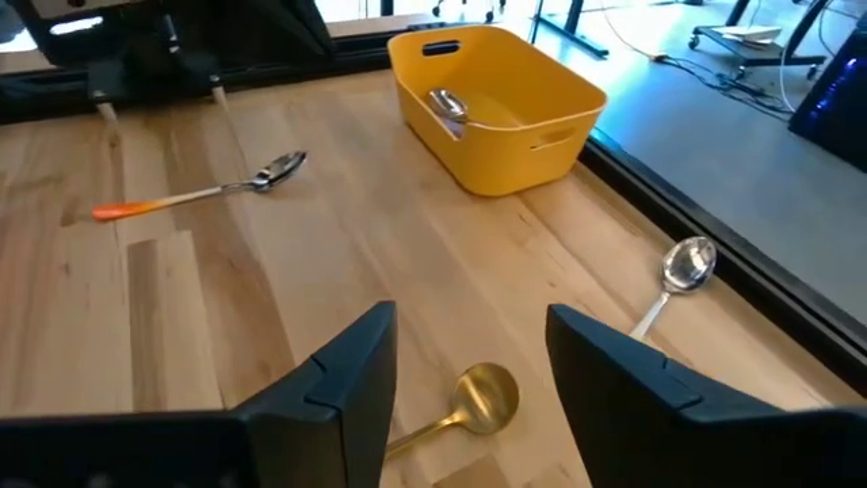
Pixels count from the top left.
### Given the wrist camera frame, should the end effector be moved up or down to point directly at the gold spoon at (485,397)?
Down

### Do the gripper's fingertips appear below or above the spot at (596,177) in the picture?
Below

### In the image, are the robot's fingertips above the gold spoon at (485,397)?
Yes

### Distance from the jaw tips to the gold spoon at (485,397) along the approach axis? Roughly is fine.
0.11 meters

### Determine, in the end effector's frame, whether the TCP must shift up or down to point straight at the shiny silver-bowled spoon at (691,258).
Down

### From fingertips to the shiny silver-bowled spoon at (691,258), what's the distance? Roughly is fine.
0.30 meters

